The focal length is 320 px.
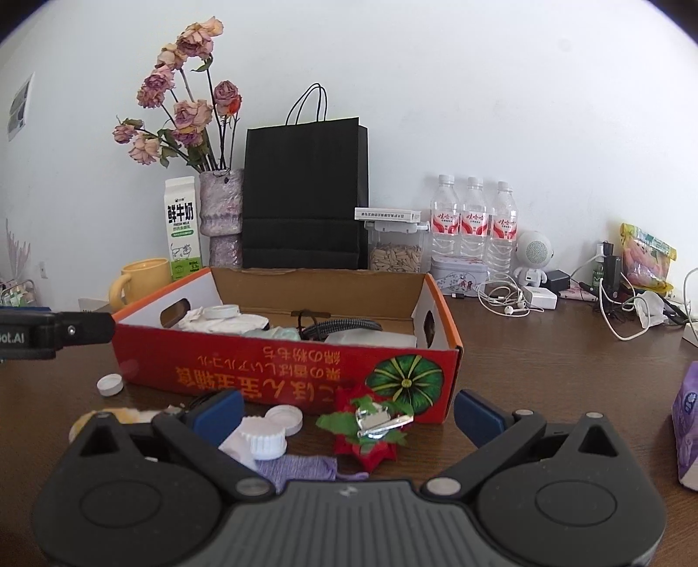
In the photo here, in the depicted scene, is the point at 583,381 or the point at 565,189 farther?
the point at 565,189

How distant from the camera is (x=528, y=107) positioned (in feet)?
1.709

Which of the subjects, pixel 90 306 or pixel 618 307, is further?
pixel 90 306

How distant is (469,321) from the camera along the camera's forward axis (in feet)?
1.515

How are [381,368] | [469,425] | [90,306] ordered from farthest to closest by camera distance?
[90,306] > [381,368] > [469,425]

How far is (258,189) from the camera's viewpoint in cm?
61.4

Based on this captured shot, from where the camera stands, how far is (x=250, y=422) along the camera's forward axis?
0.217 metres

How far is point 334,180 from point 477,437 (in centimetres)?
55.6

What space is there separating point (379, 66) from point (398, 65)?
44mm

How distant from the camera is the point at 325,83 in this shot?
1.963 ft

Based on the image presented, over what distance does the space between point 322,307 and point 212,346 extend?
234 millimetres

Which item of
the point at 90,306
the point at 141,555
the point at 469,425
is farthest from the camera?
the point at 90,306

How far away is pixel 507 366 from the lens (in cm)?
33.7

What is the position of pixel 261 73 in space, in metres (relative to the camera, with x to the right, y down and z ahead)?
(-0.215, -0.589, 0.609)

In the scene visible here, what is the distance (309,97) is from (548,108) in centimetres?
53.9

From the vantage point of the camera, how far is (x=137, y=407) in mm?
248

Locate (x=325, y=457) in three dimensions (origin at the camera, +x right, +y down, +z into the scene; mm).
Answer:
(-16, 95, 203)

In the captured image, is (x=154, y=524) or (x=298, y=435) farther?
(x=298, y=435)

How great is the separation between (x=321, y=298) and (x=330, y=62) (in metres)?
0.566

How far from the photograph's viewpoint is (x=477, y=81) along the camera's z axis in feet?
1.730

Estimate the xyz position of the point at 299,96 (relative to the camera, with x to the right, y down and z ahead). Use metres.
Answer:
(-0.117, -0.504, 0.619)

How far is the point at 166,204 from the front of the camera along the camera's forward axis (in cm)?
58.6

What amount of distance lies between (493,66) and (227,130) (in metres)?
0.641
